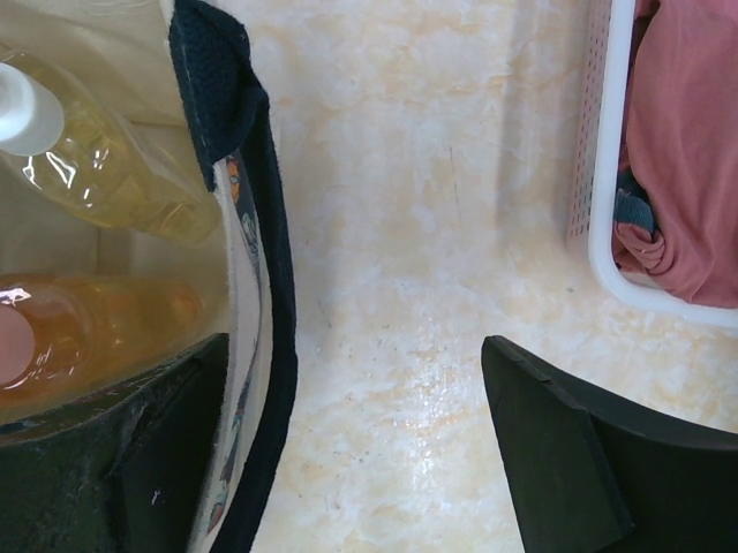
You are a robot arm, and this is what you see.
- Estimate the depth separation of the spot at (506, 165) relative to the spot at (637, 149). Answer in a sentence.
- It's 0.093 meters farther away.
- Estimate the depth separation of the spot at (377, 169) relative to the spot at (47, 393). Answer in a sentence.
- It's 0.179 meters farther away.
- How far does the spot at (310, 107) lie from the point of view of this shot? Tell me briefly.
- About 0.356 meters.
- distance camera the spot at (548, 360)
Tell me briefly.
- Maybe 0.372 meters.
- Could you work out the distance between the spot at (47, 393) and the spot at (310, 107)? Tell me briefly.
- roughly 0.267 meters
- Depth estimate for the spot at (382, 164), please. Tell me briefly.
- Maybe 0.361 meters.
